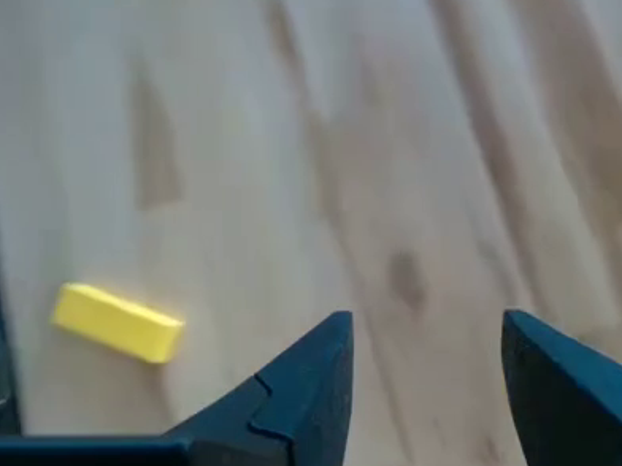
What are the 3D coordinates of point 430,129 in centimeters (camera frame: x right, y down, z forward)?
(7.1, -6.2, 30.0)

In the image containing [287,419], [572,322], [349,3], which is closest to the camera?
[287,419]

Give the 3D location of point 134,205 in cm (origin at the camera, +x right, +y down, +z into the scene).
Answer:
(-10.8, -1.7, 33.8)

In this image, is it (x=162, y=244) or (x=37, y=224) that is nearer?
(x=162, y=244)

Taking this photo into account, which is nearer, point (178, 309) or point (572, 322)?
point (572, 322)

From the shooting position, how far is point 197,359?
1.018 feet

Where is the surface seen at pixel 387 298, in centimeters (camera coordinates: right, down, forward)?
(4.4, 3.7, 28.9)

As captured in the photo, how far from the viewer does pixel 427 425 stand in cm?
27.2

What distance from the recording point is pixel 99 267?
0.336m

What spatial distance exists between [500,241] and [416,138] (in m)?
0.078

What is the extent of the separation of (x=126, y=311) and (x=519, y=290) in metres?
0.225

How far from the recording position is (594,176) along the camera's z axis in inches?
10.73

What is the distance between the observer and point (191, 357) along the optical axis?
12.26 inches

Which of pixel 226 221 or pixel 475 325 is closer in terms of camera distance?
pixel 475 325

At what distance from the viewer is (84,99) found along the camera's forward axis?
1.200ft

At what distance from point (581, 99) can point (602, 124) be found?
1.9 cm

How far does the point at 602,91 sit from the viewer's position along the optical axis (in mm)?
280

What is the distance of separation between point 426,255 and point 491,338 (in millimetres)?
58

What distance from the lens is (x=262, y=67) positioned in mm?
338

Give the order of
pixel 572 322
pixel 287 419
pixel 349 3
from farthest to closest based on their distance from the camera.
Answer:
1. pixel 349 3
2. pixel 572 322
3. pixel 287 419

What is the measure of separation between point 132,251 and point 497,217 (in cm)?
22.0

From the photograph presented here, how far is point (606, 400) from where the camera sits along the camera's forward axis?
6.2cm
